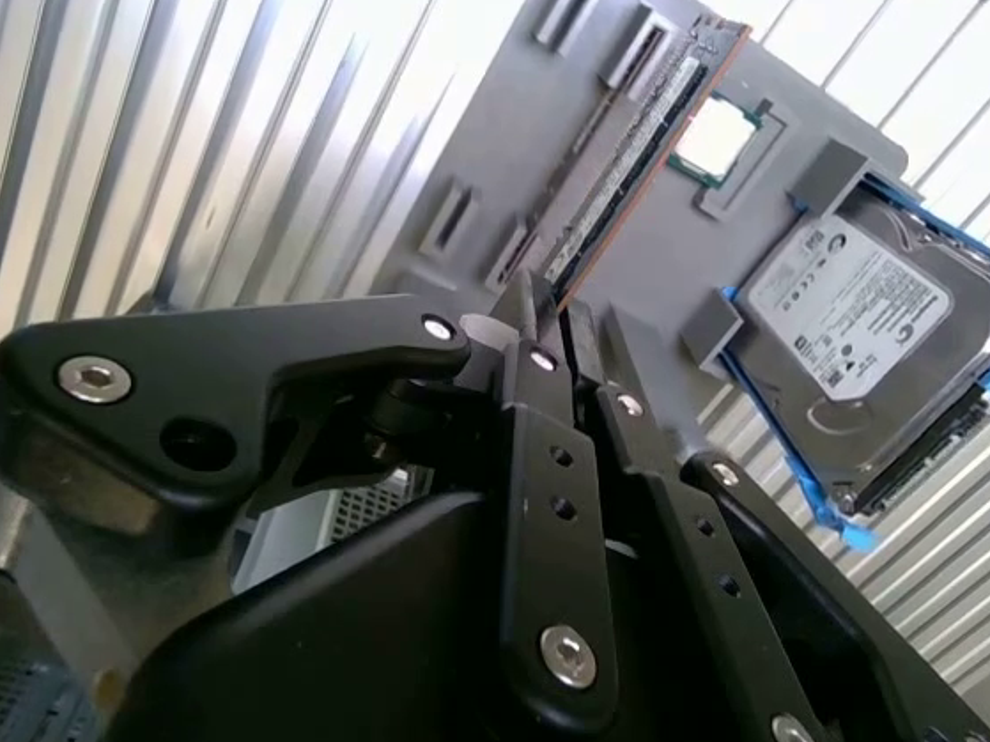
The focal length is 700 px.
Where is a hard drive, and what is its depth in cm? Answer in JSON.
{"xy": [881, 321], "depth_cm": 27.7}
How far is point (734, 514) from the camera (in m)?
0.108
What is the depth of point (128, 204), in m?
0.346
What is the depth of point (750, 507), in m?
0.109
